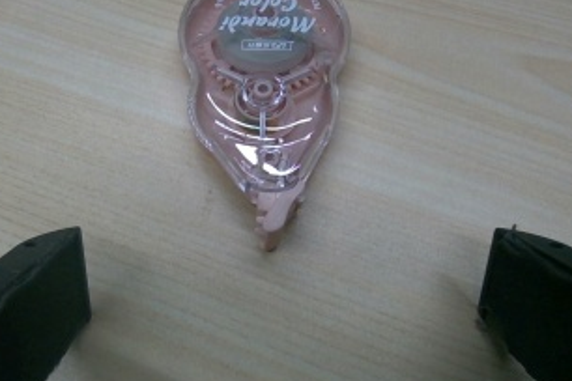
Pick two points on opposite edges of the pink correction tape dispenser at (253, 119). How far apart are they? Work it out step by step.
Physical size ≈ 3.9 cm
Edge pixels: (191, 119), (333, 119)
Size in pixels = 333 - 191 = 142 px
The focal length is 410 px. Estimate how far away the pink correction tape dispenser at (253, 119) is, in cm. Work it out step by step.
Distance from the camera = focal length × physical size / size in pixels = 410 × 3.9 / 142 = 11.3 cm
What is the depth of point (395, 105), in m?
0.125
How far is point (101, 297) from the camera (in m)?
0.101
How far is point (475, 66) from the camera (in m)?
0.132
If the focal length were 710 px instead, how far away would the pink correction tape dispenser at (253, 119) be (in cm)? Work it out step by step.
Distance from the camera = focal length × physical size / size in pixels = 710 × 3.9 / 142 = 19.5 cm
